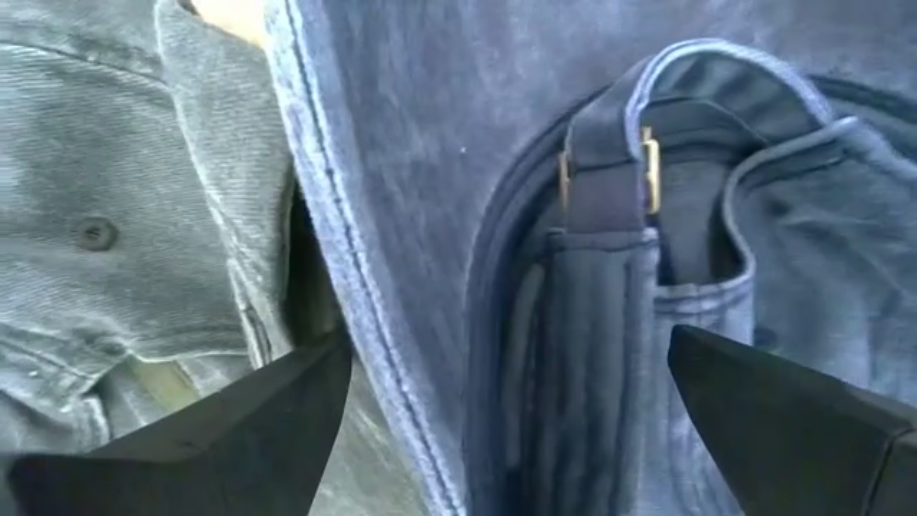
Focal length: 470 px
Pointing the fingers straight at the small metal buckle at <651, 152> calls for a shift of 2.5 centimeters right and 4.5 centimeters up.
